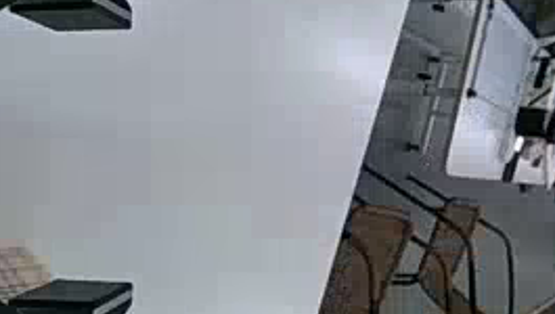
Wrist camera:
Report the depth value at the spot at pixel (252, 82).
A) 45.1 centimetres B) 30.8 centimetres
A) 45.1 centimetres
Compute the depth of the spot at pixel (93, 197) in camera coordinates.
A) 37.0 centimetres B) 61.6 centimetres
A) 37.0 centimetres
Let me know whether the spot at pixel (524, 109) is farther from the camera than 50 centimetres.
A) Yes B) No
A) Yes
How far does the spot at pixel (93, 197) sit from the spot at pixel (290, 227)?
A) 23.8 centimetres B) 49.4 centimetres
A) 23.8 centimetres
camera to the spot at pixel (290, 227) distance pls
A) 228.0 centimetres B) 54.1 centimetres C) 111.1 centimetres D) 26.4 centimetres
B) 54.1 centimetres
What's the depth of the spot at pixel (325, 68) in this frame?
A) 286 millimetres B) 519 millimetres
B) 519 millimetres
